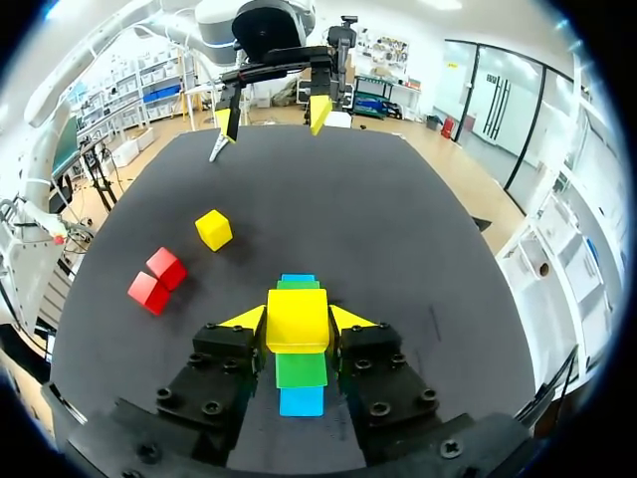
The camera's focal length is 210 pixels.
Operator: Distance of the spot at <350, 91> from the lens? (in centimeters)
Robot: 299.0 cm.
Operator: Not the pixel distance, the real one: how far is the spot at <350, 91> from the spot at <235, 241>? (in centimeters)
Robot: 377.8 cm.
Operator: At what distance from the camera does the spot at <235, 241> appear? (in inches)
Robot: 9.7 in.
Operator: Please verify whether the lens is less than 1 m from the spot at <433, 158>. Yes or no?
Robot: No.
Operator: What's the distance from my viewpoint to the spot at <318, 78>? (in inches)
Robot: 7.0 in.
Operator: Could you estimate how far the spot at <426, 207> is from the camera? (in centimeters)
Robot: 31.4 cm.
